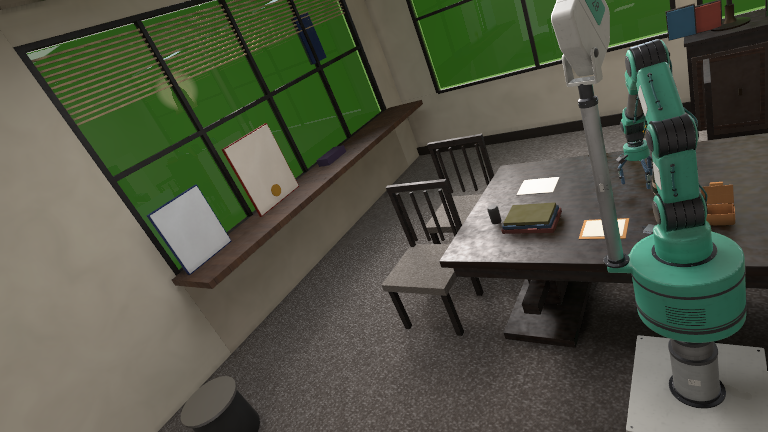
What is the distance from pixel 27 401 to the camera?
9.134ft

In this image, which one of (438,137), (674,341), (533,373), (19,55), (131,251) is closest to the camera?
(674,341)

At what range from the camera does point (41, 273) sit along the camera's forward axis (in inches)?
113.12

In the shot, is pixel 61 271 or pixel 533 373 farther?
pixel 61 271

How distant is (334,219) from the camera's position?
201.14 inches

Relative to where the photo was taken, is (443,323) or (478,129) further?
(478,129)

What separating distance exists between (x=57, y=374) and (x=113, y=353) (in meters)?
0.345

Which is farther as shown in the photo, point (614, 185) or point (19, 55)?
point (19, 55)

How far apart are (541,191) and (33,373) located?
11.422 feet

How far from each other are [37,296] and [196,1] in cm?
267.9

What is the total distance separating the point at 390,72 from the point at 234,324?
3.978 m

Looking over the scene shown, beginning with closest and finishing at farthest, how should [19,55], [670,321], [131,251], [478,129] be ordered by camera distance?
1. [670,321]
2. [19,55]
3. [131,251]
4. [478,129]

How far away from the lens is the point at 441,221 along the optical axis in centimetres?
366.6

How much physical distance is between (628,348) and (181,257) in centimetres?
315.7

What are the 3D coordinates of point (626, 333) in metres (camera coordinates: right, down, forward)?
(1.438, 0.697, 2.599)

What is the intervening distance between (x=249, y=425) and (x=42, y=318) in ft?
4.995

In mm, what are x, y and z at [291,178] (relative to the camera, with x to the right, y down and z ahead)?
(-923, -374, 4372)

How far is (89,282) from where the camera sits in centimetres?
309.0

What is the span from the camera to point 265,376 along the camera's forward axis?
11.491 ft

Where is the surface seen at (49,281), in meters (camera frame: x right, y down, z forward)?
(-2.218, 0.434, 2.905)

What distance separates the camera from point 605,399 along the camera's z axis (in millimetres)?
2300

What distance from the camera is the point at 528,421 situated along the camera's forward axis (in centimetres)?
235.4

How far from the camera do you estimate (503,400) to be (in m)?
2.519
